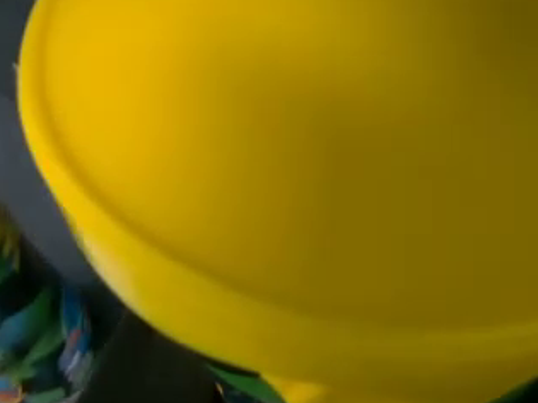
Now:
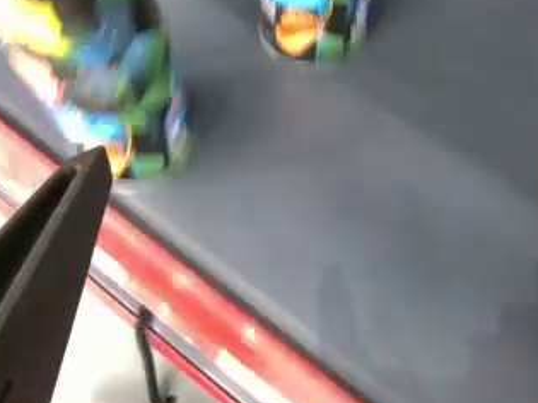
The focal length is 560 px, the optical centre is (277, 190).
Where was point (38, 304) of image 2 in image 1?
on the gripper
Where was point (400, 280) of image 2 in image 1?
out of view
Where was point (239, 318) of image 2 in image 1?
out of view
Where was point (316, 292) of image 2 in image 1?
out of view
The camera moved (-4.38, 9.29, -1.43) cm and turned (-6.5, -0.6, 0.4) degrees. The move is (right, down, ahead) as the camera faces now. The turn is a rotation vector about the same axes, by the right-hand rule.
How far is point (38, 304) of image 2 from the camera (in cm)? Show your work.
Same point in image 1: it moves with the camera, so can't triangulate
Depth by eye ≈ 8.8 cm
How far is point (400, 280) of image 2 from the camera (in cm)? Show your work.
Same point in image 1: out of view, so can't triangulate
Depth by eye ≈ 26.9 cm
